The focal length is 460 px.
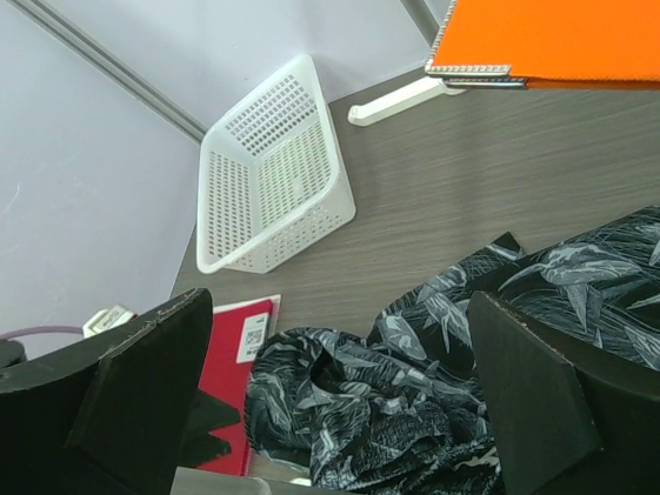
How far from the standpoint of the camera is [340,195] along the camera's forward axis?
2.026ft

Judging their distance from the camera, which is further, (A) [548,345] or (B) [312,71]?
(B) [312,71]

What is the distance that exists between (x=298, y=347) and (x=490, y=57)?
0.463 metres

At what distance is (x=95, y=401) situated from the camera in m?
0.083

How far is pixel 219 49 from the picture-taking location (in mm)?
815

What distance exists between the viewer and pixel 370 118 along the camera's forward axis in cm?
74.5

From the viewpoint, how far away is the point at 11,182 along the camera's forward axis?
0.746 meters

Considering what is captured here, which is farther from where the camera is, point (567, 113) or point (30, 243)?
point (30, 243)

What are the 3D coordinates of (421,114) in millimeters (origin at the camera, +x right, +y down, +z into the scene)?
(139, -200, 689)

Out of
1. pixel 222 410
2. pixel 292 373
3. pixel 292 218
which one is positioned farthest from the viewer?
pixel 292 218

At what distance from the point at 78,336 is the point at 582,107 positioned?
83.5cm

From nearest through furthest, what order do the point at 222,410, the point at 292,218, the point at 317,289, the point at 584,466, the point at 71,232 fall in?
the point at 584,466 → the point at 222,410 → the point at 292,218 → the point at 317,289 → the point at 71,232

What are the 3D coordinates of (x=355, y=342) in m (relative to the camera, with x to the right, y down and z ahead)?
(0.027, 0.098, 0.474)

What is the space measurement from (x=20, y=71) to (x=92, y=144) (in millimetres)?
151

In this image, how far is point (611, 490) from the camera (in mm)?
69

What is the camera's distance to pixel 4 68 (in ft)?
2.487

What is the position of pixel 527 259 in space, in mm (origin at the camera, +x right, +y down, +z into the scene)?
(205, 12, 468)

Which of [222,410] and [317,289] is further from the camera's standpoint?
[317,289]

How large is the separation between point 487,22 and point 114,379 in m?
0.115

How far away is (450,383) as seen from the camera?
45.4 centimetres

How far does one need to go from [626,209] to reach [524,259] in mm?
109

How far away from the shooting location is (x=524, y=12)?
104 mm

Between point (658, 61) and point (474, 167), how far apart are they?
0.522 m
